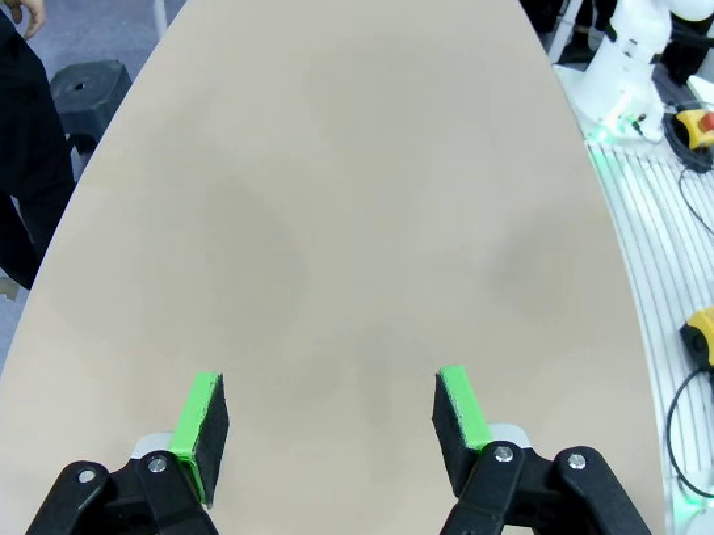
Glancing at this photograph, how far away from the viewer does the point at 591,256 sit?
18.51 inches

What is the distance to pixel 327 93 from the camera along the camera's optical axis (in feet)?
1.833

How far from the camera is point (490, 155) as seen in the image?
0.531 m

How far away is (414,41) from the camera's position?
650mm

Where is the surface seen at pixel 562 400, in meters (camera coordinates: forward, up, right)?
(0.381, -0.116, 0.181)

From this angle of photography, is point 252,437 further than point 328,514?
Yes

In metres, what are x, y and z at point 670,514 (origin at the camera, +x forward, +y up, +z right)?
(0.448, -0.310, 0.398)

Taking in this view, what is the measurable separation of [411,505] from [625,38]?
0.804m

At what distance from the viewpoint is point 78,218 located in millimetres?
424

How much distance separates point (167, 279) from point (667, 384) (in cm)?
63.5

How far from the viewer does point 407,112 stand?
55.6cm

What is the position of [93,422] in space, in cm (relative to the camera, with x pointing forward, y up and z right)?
(32.4, -12.5, -20.7)

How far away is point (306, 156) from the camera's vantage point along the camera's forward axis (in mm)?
496

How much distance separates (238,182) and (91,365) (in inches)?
9.02

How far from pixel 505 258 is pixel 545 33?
199.2 cm

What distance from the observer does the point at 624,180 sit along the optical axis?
2.467 feet

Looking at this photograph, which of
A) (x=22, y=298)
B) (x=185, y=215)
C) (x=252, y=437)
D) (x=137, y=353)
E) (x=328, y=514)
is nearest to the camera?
(x=328, y=514)

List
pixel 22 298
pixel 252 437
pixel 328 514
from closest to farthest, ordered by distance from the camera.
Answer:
1. pixel 328 514
2. pixel 252 437
3. pixel 22 298

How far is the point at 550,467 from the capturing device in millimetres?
97

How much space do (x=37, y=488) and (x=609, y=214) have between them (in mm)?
636

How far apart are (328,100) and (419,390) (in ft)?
1.178

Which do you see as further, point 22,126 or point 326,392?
point 22,126

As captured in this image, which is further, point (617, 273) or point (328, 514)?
point (617, 273)
